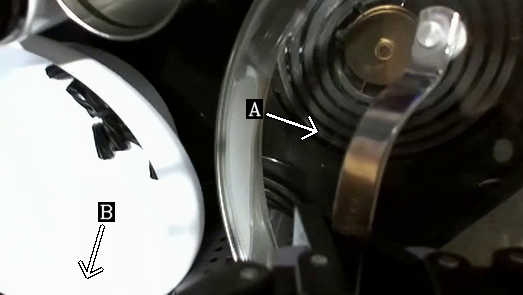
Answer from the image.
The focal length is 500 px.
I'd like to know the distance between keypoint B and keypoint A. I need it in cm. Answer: 27.3 cm
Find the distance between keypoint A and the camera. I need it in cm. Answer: 46.8 cm
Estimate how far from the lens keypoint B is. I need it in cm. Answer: 49.8 cm
